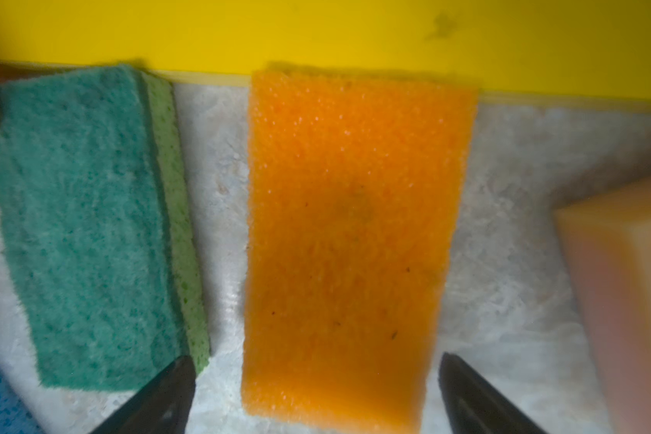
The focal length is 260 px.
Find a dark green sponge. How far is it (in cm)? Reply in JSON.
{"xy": [83, 157], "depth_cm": 9.2}
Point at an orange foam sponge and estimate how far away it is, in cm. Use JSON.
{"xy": [360, 145], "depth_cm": 8.0}
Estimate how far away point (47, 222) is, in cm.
9.9
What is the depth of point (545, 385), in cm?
10.5
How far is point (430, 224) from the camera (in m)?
0.080
